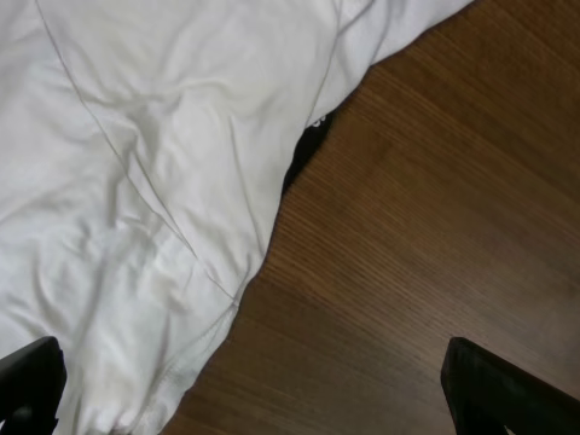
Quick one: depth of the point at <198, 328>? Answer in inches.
7.8

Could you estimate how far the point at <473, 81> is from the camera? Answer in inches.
9.4

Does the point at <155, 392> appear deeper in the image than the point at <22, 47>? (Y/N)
Y.

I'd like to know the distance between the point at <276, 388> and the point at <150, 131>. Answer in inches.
6.3

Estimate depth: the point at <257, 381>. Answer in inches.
8.9

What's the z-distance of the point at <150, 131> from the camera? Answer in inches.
6.7

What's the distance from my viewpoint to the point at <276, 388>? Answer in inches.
9.0

